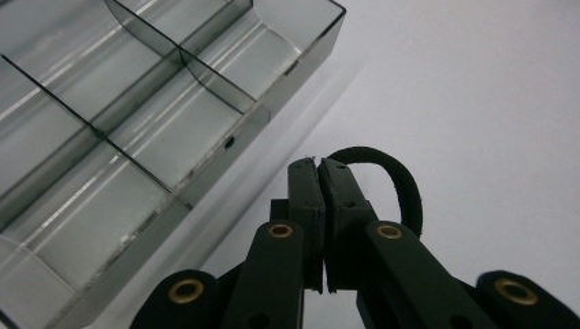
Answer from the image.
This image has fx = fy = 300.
The range from the camera to the spot at <294, 203> is 0.081 m.
The image puts the spot at <334, 106> at a depth of 0.185 m.
Of the spot at <515, 181> and the spot at <442, 21>, the more remote from the camera is the spot at <442, 21>.
Comparing the spot at <164, 191> and the spot at <398, 243>, the more distant object is the spot at <164, 191>.
Relative to the camera, the spot at <225, 34> sits at a depth of 0.185 m.
As the crow flies, the spot at <442, 21> to the spot at <334, 106> is 0.113 m.
